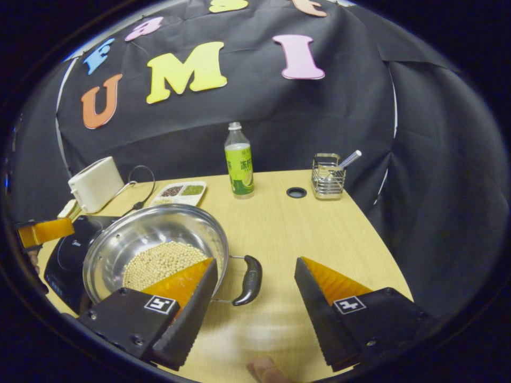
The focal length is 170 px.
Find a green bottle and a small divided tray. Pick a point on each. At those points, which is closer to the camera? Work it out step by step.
Green bottle: at (238, 149), depth ≈ 37.6 cm
Small divided tray: at (181, 192), depth ≈ 49.0 cm
Comparison: 37.6 < 49.0
Closer to the camera: green bottle
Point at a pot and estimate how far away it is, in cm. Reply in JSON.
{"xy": [176, 222], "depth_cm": 31.4}
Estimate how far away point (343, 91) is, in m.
0.49
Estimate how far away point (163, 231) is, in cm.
31.6
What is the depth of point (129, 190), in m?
0.56
